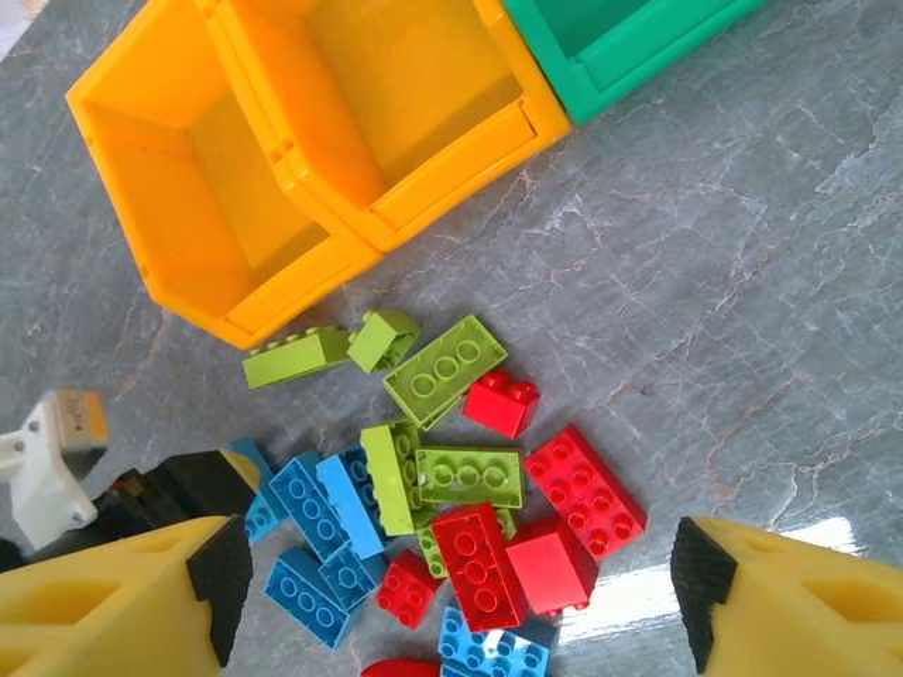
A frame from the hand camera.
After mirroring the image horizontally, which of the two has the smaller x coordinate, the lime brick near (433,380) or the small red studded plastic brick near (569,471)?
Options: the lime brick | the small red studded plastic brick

the small red studded plastic brick

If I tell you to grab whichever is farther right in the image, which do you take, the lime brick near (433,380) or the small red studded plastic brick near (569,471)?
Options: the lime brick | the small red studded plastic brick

the small red studded plastic brick

